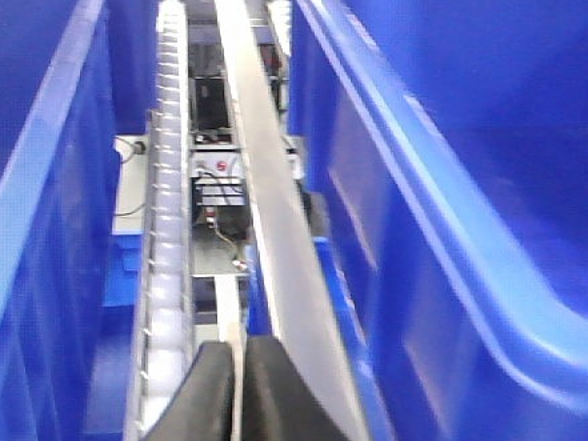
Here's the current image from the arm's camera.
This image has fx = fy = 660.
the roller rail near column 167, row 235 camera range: 50 centimetres.
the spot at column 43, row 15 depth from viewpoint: 48 centimetres.
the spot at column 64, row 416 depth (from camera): 29 centimetres.
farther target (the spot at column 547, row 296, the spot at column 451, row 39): The spot at column 451, row 39.
